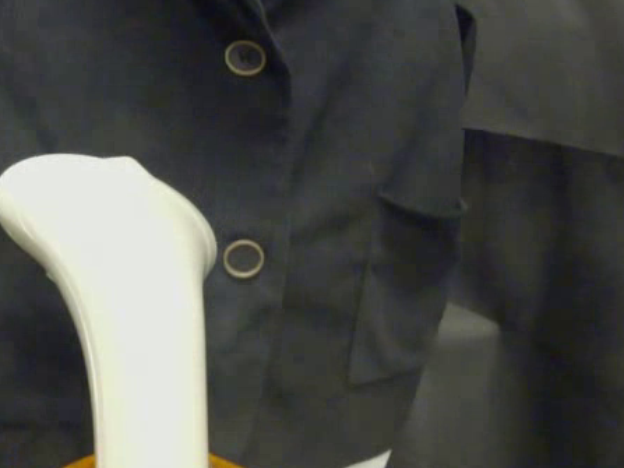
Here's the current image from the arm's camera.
Prompt: Is the white garment steamer seen at (127, 330) nearer to the point the photo was taken from than pixel (55, 90)?
Response: Yes.

Prompt: Which one is closer up, the dark button-front jacket seen at (120, 52) or pixel (397, 28)? Reply in plain English.
Response: It looks like the dark button-front jacket seen at (120, 52) is nearer.

Prompt: Which of the two, pixel (353, 197) or pixel (145, 380), is further from the camera? Reply in plain English.
Response: Pixel (353, 197) is further away.

Prompt: For this image, determine the depth of pixel (380, 403). Reply in plain English.
Response: 32.9 cm or so.

Prompt: camera to pixel (380, 345) distance pls
Reply in plain English.
Response: It's 31.0 cm away.

Prompt: how far away is pixel (281, 362) from the camera in this shot
Reply in plain English.
Response: The camera is 28.1 cm from pixel (281, 362).

